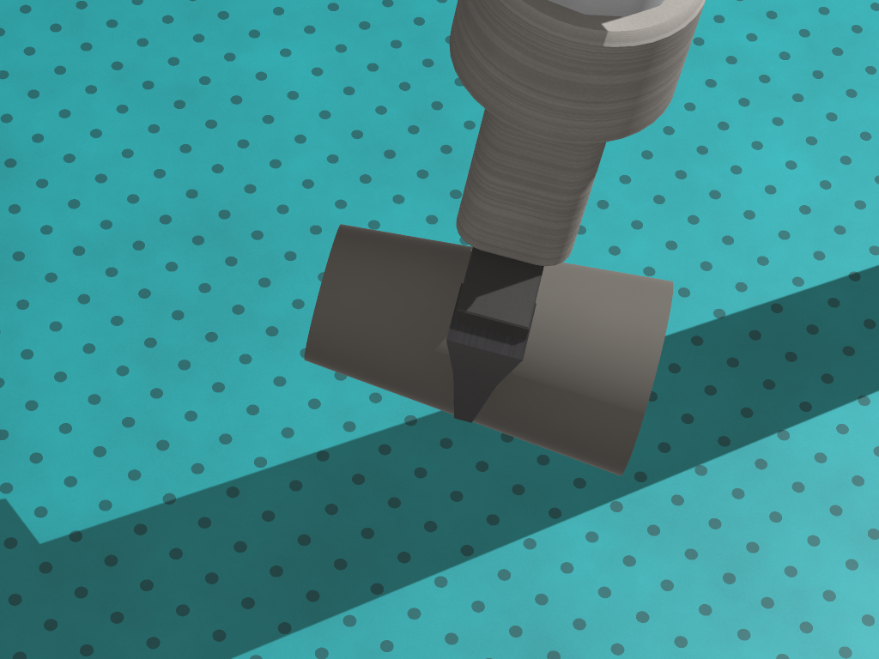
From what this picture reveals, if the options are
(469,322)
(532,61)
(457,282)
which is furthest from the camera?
(457,282)

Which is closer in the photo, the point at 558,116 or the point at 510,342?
the point at 558,116

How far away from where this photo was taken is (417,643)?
1114mm

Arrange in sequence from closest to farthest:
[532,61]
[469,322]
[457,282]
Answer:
1. [532,61]
2. [469,322]
3. [457,282]

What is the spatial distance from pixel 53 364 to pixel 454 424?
0.624 feet

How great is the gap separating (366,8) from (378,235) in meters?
0.52

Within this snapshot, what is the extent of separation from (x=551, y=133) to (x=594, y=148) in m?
0.02

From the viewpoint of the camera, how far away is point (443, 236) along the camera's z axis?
124.4 centimetres

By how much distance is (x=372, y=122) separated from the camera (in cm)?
128.3

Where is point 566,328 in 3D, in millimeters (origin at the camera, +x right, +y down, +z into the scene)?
(41, 0, 806)

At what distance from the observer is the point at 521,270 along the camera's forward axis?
0.77m

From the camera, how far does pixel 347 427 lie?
1176mm

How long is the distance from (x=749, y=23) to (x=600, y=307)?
0.56 meters

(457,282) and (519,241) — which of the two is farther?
(457,282)

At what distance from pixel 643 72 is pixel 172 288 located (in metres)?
0.55

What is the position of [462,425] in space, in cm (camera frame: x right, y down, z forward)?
(1.1, 4.5, 118.1)

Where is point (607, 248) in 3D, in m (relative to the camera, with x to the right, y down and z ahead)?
(0.083, -0.040, 1.247)

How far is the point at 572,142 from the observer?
713 mm

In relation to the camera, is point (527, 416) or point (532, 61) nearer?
point (532, 61)

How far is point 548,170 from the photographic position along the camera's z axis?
0.73 metres

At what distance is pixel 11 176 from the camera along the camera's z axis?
1247 millimetres

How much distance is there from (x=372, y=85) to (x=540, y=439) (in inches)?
19.89

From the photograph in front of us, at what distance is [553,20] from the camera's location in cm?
68.2
